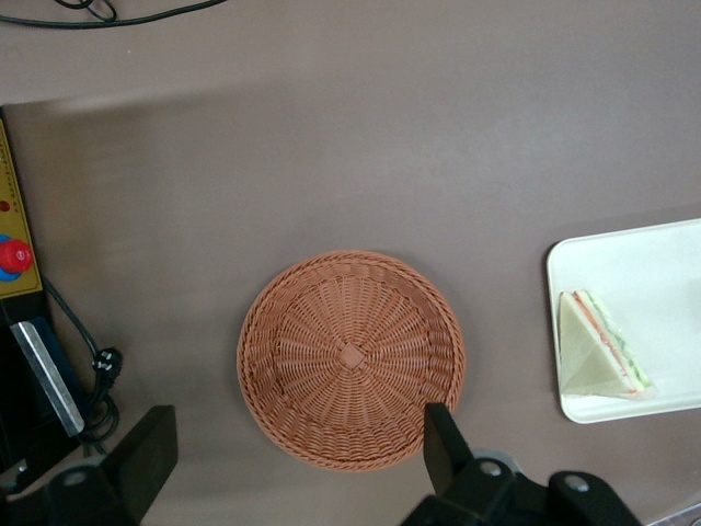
Operator: How far away does point <413, 455> sit from the point where this was shot? Reply in plain English.
Robot: It's roughly 55.8 centimetres from the lens.
Operator: How far away does the sandwich sit from the point where this was shot? Reply in plain English.
Robot: About 56.5 centimetres.
Operator: Locate the round reddish-brown wicker basket and estimate the distance from the camera (cm).
Robot: <351, 356>, 58.8 centimetres
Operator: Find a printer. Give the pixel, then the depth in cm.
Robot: I can't find the printer in this picture.
Operator: Give the depth of the cream tray relative to the camera. Reply in plain English.
Robot: Roughly 57.9 centimetres.
